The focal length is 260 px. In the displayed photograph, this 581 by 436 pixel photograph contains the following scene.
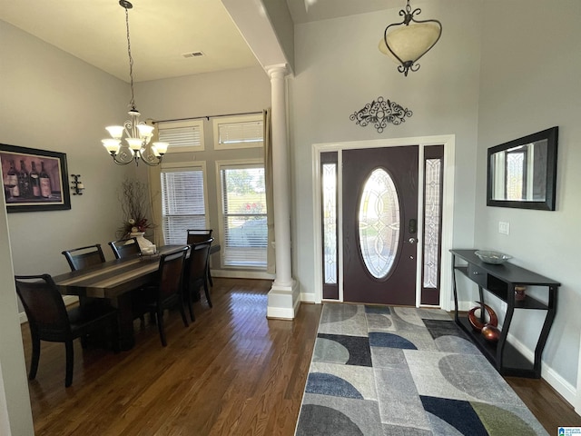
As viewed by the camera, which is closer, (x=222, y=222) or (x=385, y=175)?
(x=385, y=175)

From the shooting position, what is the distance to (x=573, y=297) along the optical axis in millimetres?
1846

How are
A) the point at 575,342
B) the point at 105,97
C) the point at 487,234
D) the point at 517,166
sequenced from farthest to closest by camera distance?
the point at 105,97 → the point at 487,234 → the point at 517,166 → the point at 575,342

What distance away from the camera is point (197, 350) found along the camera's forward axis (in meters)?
2.61

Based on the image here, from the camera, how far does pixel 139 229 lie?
15.2 feet

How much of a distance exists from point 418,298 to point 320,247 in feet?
4.65

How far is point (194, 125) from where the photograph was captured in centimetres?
468

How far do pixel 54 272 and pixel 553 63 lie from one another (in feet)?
19.3

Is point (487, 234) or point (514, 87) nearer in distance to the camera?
point (514, 87)

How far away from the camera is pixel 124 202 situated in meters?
4.72

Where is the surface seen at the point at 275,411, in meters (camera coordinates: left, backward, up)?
(0.11, -1.84, -1.38)

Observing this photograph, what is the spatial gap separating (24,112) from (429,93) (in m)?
5.07

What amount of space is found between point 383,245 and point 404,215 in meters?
0.46

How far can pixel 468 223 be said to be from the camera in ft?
10.4

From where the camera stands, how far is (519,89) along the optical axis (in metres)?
2.31

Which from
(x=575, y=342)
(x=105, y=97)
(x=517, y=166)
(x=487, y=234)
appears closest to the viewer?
(x=575, y=342)

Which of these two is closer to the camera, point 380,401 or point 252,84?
point 380,401

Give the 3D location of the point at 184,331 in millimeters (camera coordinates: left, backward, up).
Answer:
(1212, -2961, -1306)

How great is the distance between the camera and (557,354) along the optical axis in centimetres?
197

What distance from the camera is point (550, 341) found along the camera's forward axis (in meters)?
2.03

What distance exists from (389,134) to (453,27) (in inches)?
53.0

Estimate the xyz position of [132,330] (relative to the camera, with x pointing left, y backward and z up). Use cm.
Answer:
(164, -269, -117)

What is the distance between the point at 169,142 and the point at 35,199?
214cm
